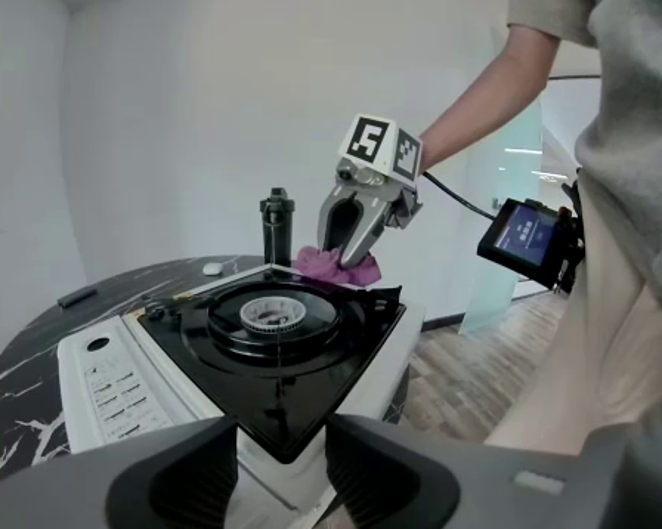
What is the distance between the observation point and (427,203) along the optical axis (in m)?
1.404

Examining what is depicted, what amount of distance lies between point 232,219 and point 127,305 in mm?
684

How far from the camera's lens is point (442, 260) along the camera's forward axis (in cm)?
162.4

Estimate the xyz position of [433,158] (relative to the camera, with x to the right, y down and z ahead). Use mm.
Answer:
(148, -152, 309)

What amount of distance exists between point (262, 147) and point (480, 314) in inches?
89.23

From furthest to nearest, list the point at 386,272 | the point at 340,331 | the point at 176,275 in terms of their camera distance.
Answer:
the point at 386,272, the point at 176,275, the point at 340,331

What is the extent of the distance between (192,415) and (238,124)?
1083 mm

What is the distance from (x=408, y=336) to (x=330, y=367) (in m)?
0.086

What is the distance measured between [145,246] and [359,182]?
100.9cm

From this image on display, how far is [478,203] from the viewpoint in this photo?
1583mm

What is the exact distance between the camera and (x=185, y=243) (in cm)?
89.5

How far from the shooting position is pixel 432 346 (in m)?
1.658

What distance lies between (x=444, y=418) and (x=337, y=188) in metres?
1.317

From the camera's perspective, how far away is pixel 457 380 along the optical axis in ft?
4.308

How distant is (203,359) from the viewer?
136 mm

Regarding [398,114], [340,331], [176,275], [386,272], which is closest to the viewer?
[340,331]

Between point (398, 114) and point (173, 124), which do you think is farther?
point (398, 114)

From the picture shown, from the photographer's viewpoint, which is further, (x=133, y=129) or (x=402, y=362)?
(x=133, y=129)

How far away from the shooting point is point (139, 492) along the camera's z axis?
0.023 meters

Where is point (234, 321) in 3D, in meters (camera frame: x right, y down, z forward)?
(-0.093, 0.054, 0.197)

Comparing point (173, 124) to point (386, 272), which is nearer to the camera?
point (173, 124)

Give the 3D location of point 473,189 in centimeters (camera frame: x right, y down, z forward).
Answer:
(102.2, -55.3, 152.3)

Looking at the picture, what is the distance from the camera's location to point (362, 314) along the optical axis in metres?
0.227
